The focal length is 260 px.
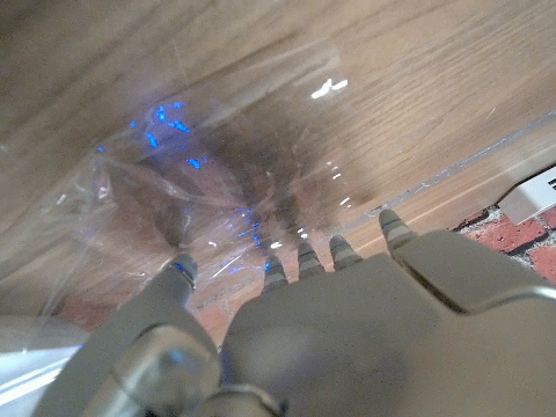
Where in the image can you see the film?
(207, 151)

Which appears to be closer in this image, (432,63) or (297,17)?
(297,17)

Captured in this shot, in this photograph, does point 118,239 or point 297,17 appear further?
point 118,239

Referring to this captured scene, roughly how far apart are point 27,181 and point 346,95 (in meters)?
0.115

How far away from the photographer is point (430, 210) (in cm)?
31.6

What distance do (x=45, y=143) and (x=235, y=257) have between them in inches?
4.80

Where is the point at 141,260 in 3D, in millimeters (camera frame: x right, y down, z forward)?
(-69, 24, 132)

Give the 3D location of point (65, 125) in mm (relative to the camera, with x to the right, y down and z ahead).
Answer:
(-59, -21, 74)

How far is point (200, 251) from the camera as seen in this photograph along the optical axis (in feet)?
0.498

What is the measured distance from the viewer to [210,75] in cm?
7.9

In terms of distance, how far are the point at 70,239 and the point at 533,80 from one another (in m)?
0.264

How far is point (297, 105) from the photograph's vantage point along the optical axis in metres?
0.100

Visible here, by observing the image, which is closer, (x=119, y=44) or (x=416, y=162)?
(x=119, y=44)

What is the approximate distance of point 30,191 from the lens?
0.085 metres

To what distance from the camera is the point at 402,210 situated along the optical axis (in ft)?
0.883

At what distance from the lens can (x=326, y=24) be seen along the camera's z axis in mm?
80

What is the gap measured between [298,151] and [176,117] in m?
0.054

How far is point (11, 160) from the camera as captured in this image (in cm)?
7.5
